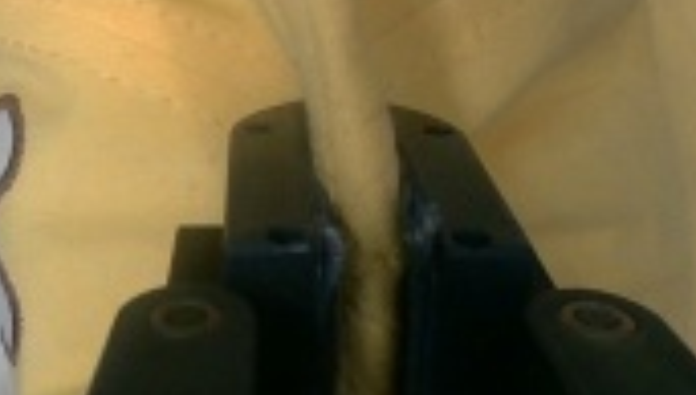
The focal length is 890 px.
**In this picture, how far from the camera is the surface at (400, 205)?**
Approx. 0.092 meters.

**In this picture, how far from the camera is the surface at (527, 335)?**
Approx. 0.076 meters.

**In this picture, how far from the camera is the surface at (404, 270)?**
Approx. 0.088 meters.

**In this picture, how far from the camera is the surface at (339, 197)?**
Approx. 0.092 meters.

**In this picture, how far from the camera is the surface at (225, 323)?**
Approx. 0.073 meters.

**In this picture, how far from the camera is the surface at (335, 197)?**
Approx. 0.092 meters.

